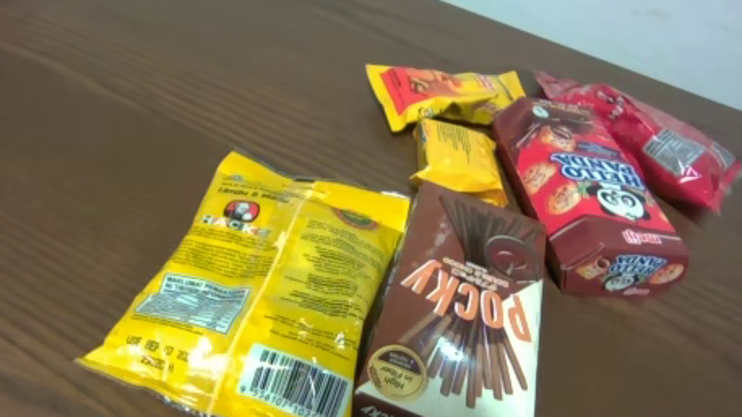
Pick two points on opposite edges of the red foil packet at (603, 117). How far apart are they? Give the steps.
Actual span ≈ 15.6 cm
Edges: (535, 76), (727, 192)
Span in the image = √((727 − 535)² + (192 − 76)²) = 224 px
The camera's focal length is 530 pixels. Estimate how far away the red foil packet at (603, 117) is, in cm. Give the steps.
Depth = focal length × actual span / span in the image = 530 × 15.6 / 224 = 36.9 cm
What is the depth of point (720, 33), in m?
0.49
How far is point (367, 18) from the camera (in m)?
0.50
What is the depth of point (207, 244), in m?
0.26
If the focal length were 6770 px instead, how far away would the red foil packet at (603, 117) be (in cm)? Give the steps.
Depth = focal length × actual span / span in the image = 6770 × 15.6 / 224 = 471.5 cm
